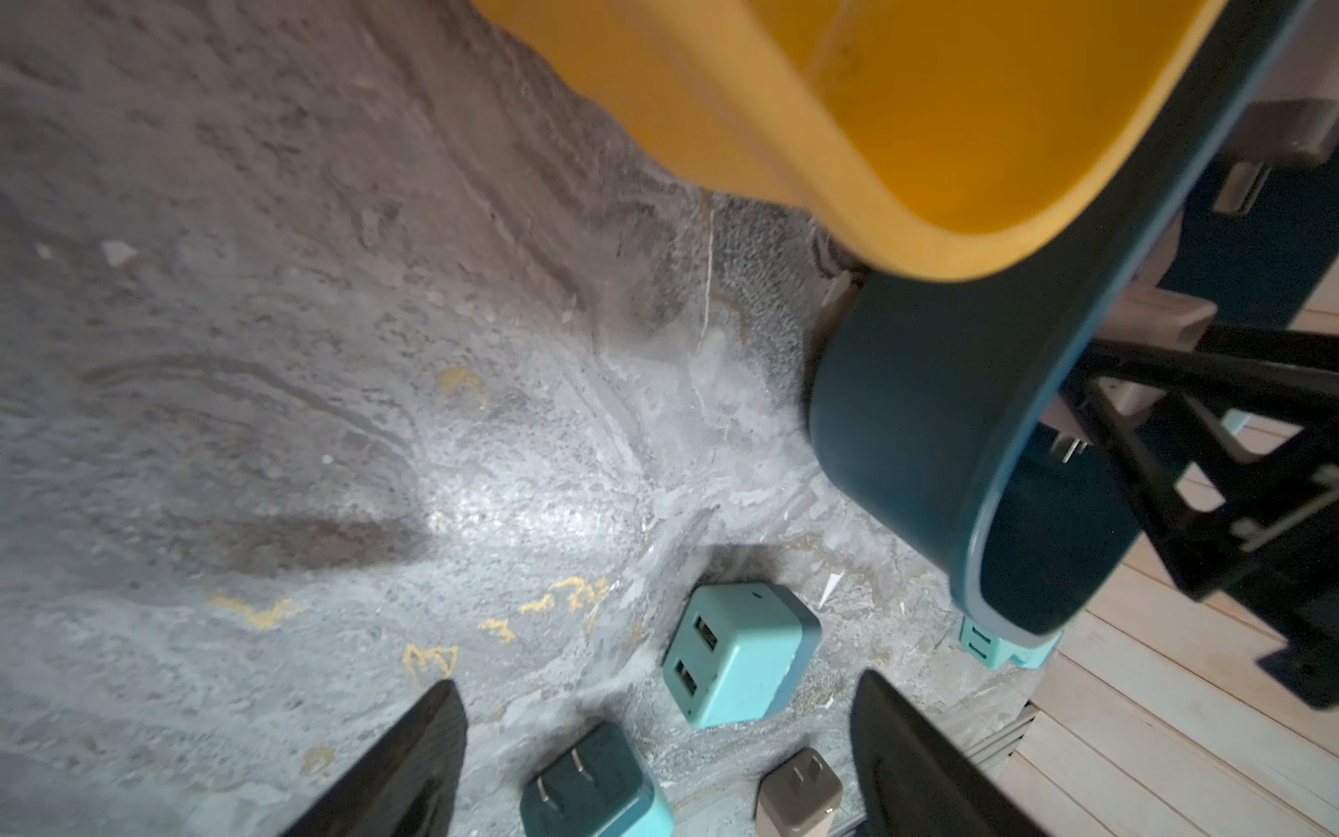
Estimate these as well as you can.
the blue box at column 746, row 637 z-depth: 151 millimetres.
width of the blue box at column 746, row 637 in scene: 49 millimetres.
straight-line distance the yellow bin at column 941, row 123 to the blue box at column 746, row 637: 135 millimetres.
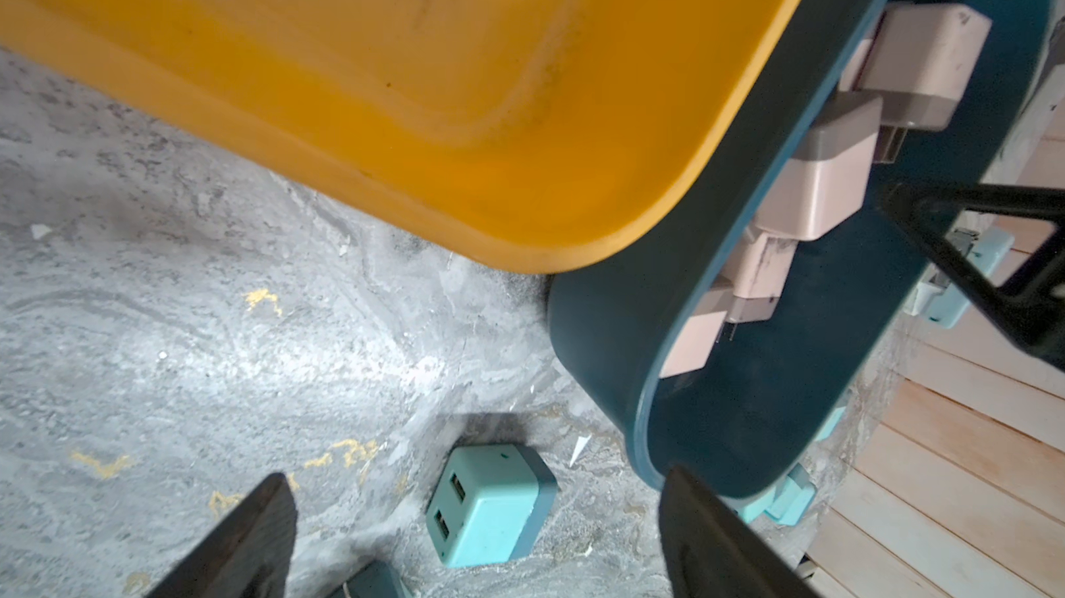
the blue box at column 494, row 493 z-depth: 180 millimetres.
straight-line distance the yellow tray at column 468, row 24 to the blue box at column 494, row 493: 165 millimetres.
